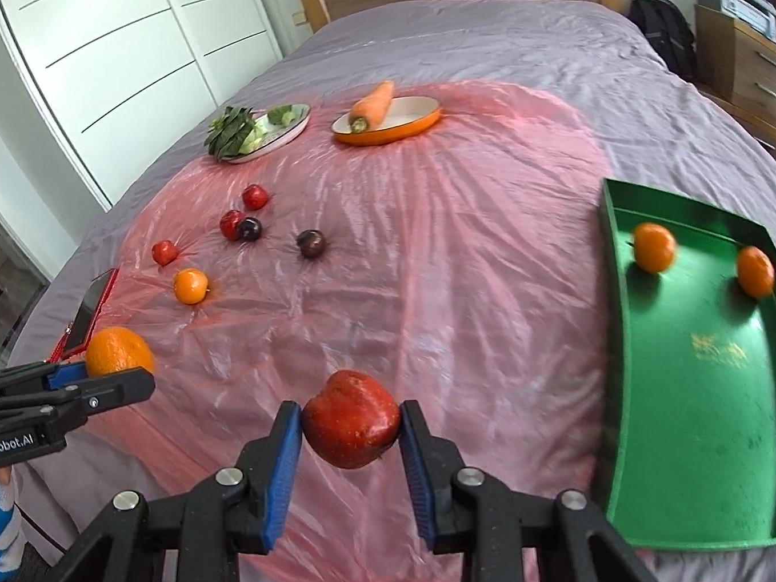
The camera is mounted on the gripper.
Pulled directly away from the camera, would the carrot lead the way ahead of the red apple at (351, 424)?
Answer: yes
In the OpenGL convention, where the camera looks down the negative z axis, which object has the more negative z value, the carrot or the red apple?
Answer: the carrot
